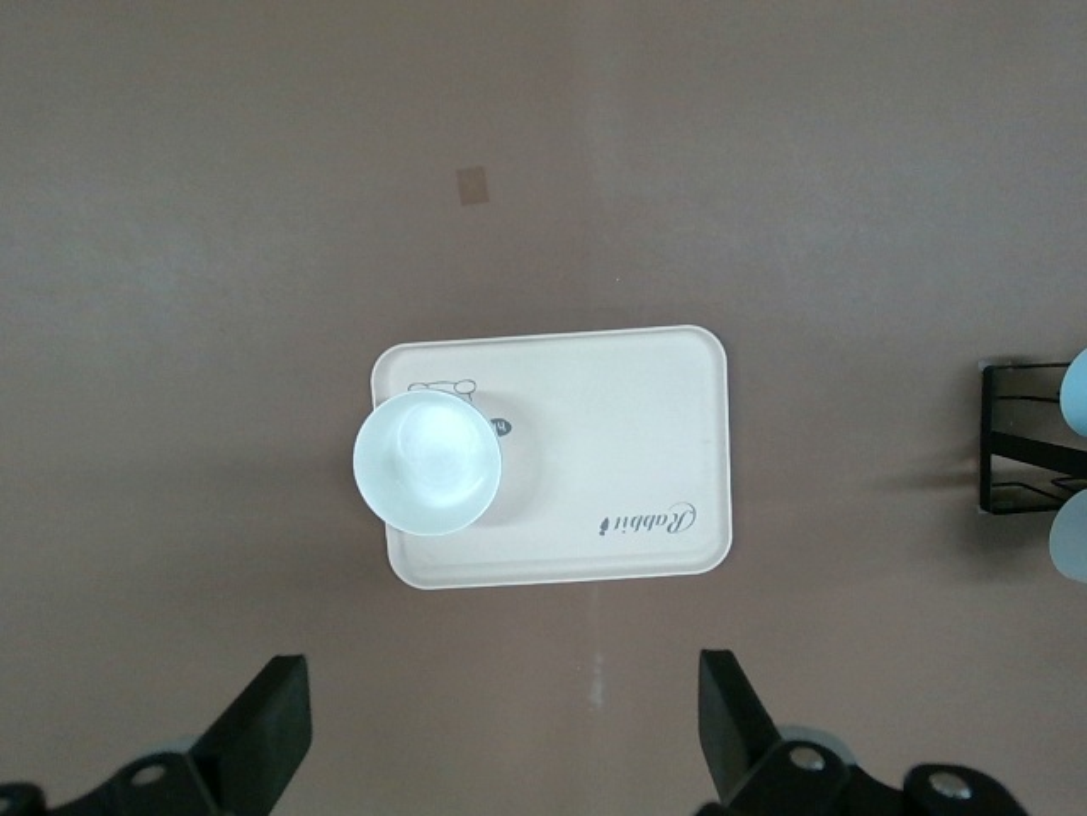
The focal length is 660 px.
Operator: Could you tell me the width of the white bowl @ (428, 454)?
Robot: 11.8 cm
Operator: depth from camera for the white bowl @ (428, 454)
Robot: 56.8 cm
